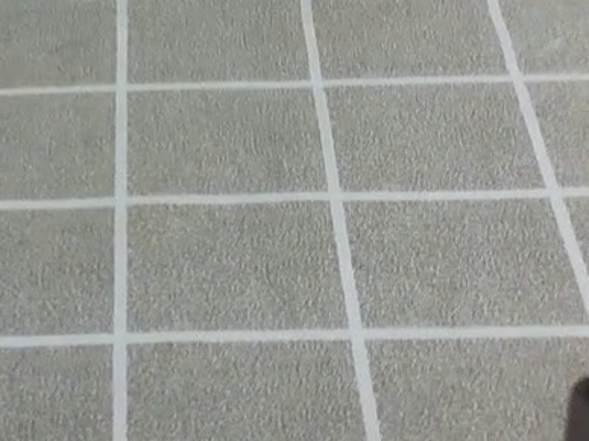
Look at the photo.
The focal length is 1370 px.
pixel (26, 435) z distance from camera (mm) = 261
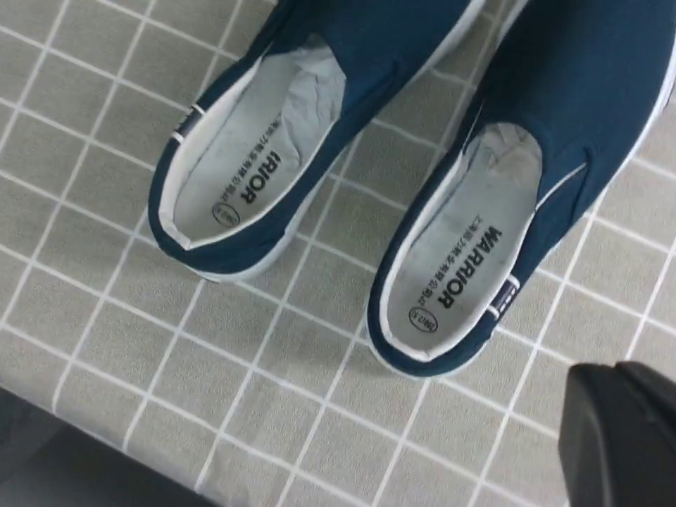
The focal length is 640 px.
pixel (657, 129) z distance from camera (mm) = 358
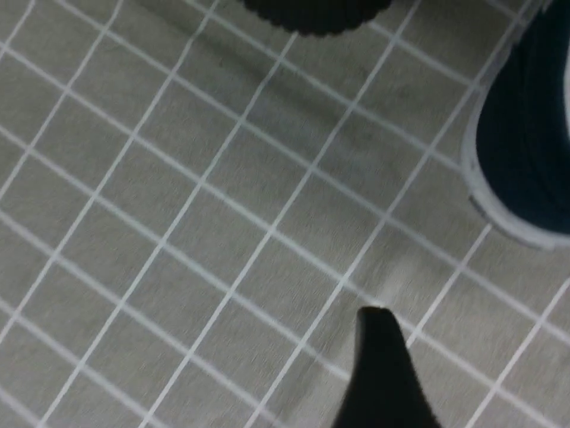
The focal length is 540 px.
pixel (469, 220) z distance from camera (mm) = 281
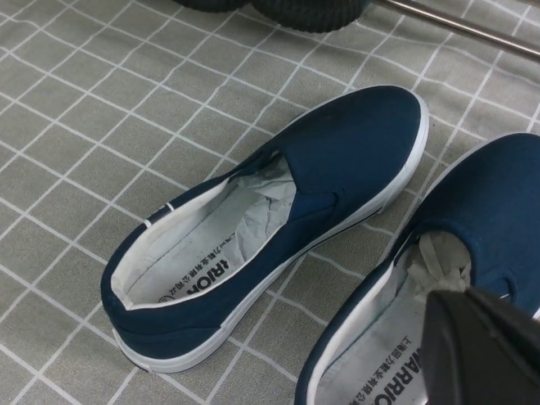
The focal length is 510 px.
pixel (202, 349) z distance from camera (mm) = 282
